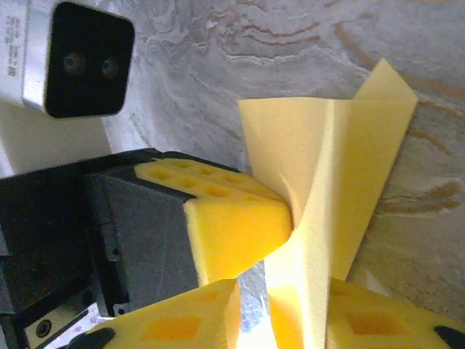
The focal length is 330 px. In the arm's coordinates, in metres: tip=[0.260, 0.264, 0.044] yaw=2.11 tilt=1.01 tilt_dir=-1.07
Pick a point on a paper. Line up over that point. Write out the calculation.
Paper: at (337, 176)
Where the gripper would land: (341, 259)
Offset right in the picture ≈ -0.004 m
Offset up in the picture ≈ 0.028 m
Picture right, in the arm's axes = (cos(yaw), sin(yaw)) = (cos(2.11), sin(2.11)) = (-0.513, 0.858)
Picture up, in the arm's axes = (-sin(yaw), cos(yaw)) = (-0.858, -0.513)
Move = offset right × picture right + offset up × picture up = -0.004 × (-0.513, 0.858) + 0.028 × (-0.858, -0.513) = (-0.022, -0.018) m
Goal = tip + move = (0.260, 0.264) + (-0.022, -0.018) = (0.238, 0.246) m
Distance to move = √((-0.022)² + (-0.018)²) = 0.028 m
Lined up before moving (within 0.02 m)? 0.028 ≥ 0.02, so no
